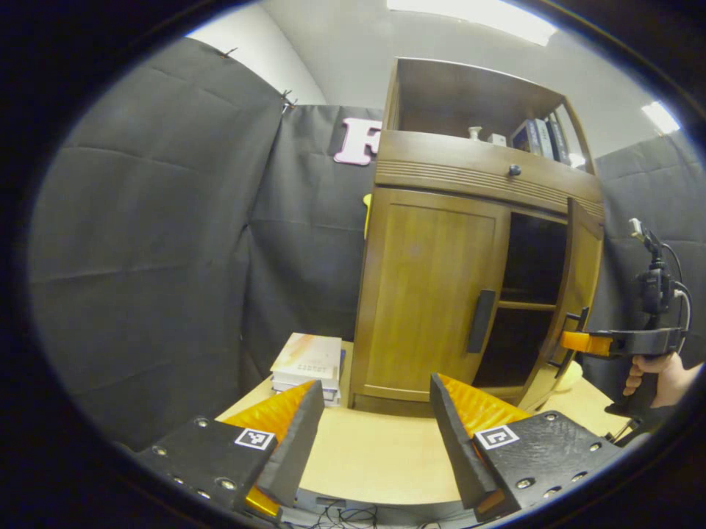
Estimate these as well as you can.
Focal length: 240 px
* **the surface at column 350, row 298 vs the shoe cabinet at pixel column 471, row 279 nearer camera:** The shoe cabinet at pixel column 471, row 279
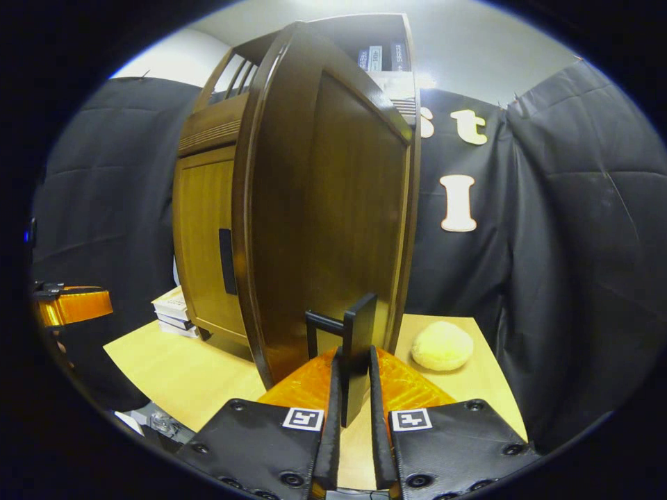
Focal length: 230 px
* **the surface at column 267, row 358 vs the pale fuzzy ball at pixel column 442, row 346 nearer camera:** The surface at column 267, row 358
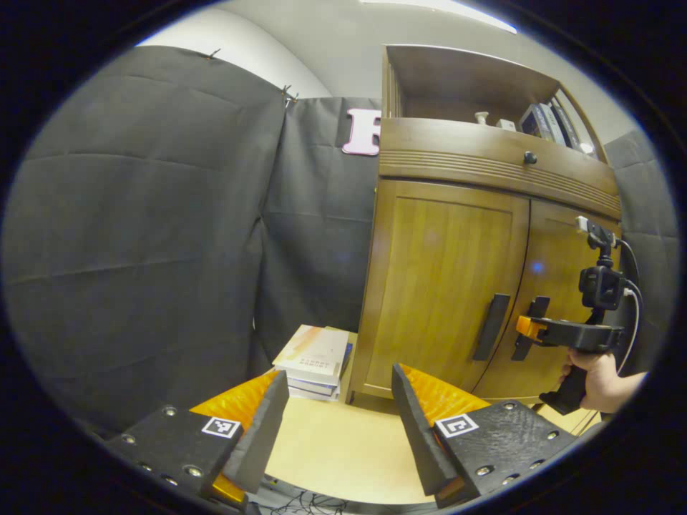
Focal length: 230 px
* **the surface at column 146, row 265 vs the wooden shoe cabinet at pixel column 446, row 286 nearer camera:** The wooden shoe cabinet at pixel column 446, row 286
